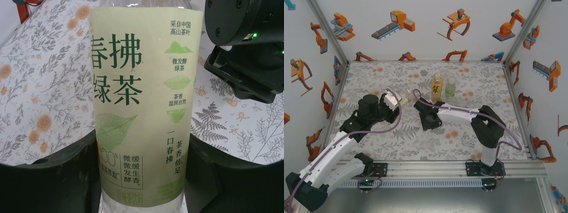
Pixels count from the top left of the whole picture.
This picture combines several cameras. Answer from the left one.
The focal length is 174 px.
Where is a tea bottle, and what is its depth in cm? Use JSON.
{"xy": [142, 111], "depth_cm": 7.7}
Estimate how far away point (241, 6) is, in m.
0.10
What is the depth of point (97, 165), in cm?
10.5
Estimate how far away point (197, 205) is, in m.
0.09
